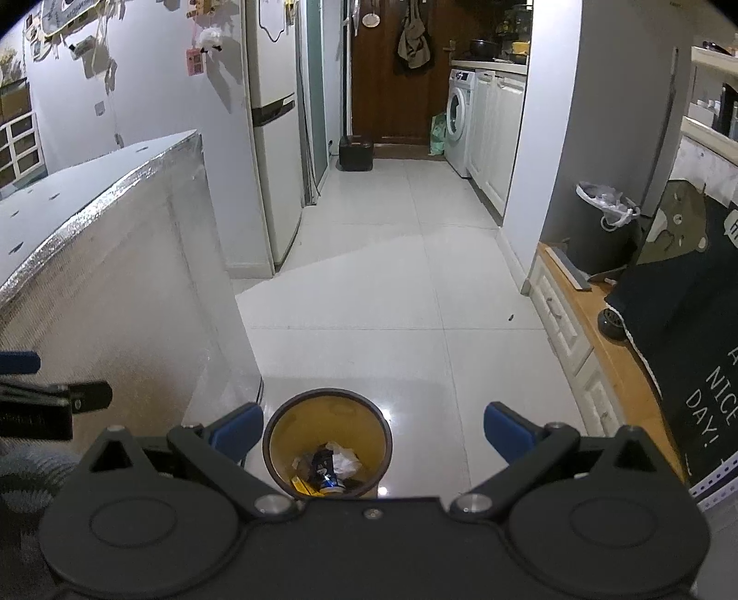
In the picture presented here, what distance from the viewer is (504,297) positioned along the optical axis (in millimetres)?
1366

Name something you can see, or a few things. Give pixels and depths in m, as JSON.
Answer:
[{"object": "bin", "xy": [327, 436], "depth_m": 0.795}]

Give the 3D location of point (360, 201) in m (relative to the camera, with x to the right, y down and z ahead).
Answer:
(-0.106, -0.738, 2.028)

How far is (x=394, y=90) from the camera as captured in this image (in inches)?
101.54

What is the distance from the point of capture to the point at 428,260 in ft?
5.089

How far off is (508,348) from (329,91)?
7.954 feet

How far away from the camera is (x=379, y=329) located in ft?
3.981

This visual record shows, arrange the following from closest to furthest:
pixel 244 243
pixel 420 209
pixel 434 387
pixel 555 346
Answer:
pixel 434 387 → pixel 555 346 → pixel 244 243 → pixel 420 209

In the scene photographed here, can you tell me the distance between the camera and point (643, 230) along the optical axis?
0.934 m

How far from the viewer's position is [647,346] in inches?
28.16

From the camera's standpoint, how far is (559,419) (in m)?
0.933

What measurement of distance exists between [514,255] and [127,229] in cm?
147.9

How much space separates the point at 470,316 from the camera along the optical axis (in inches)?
50.02

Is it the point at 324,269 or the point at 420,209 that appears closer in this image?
the point at 324,269

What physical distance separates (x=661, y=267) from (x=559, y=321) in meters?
0.461

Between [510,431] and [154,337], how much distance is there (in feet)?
1.681

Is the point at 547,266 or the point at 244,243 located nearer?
the point at 547,266

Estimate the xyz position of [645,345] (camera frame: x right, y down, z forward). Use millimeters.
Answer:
(724, 67, 724)
